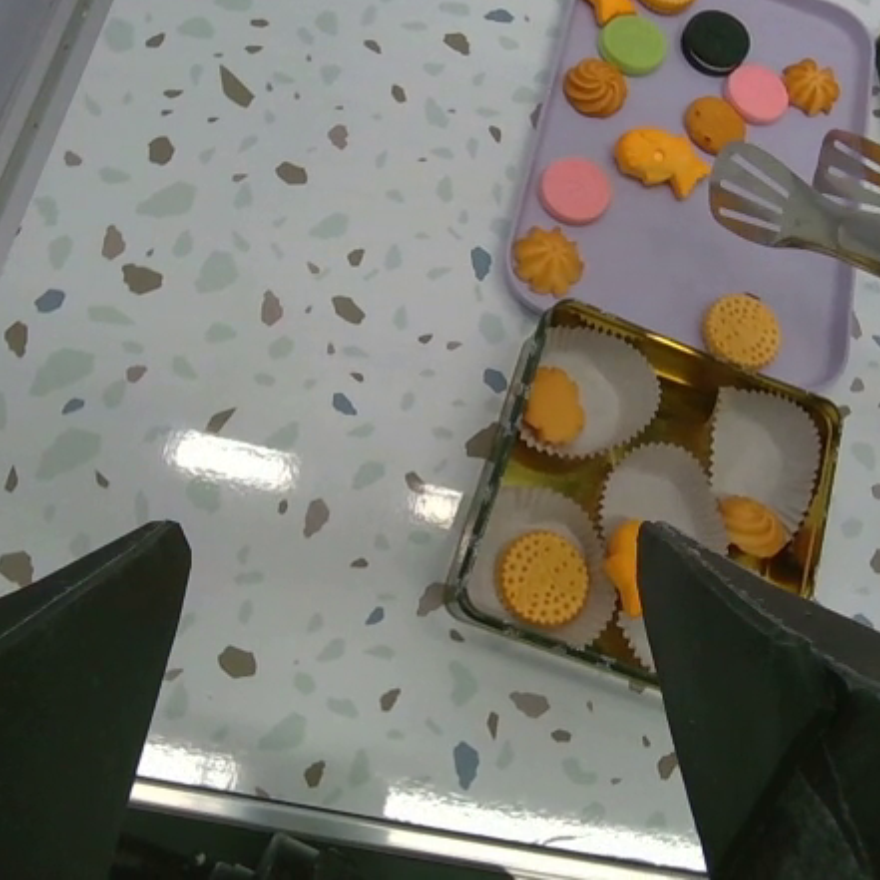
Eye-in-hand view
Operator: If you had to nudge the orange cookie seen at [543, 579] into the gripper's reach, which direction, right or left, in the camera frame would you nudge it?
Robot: Left
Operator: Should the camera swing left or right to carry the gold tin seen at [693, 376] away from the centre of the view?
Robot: Left
